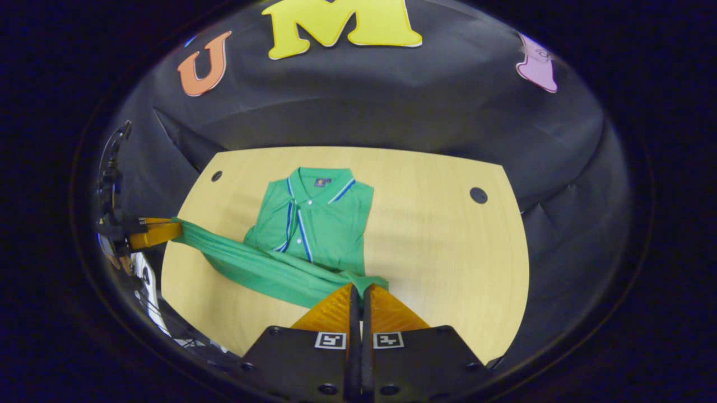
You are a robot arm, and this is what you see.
How far is pixel (243, 317) from the shirt at (319, 218)?
Answer: Around 318 mm.
depth check: the shirt at (319, 218) vs pixel (410, 273), which is farther
Answer: The shirt at (319, 218) is the more distant one.
Determine whether pixel (259, 267) is positioned farther from the camera than pixel (404, 116). Yes or no?
Answer: No
